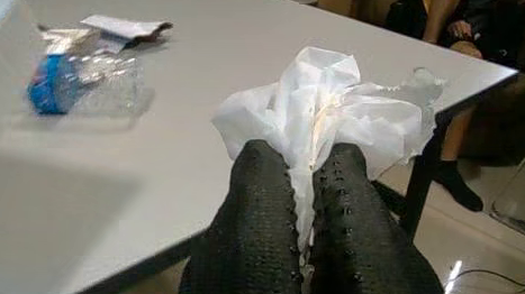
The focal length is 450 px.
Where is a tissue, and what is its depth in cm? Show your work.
Location: (325, 101)
Endpoints: (292, 61), (379, 175)
Apparent span = sqrt((379 - 292)^2 + (175 - 61)^2) = 143 px
Actual span: about 3.2 cm
Distance = focal length * actual span / apparent span = 450 * 3.2 / 143 = 10.1 cm
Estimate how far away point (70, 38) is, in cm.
46.0
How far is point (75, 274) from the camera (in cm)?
24.3
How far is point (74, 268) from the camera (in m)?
0.246
